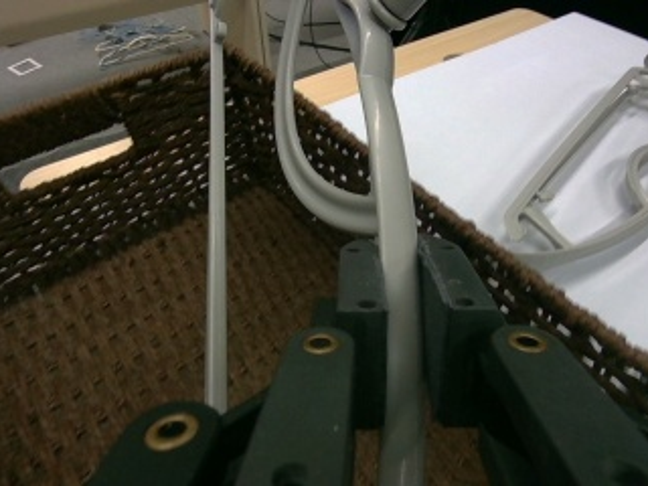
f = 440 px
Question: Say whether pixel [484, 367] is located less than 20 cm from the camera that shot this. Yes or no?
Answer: Yes.

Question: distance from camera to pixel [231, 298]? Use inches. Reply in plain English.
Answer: Pixel [231, 298] appears at a camera distance of 12.3 in.

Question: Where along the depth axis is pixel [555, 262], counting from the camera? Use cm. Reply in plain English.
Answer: The distance from the camera to pixel [555, 262] is 33.0 cm.

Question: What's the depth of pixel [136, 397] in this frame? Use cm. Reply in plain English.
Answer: The camera sees pixel [136, 397] at a depth of 26.7 cm.

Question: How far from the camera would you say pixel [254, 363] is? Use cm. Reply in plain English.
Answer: From the viewpoint of this photo, pixel [254, 363] is 28.1 cm away.

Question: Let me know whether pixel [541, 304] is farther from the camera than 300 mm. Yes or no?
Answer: No.

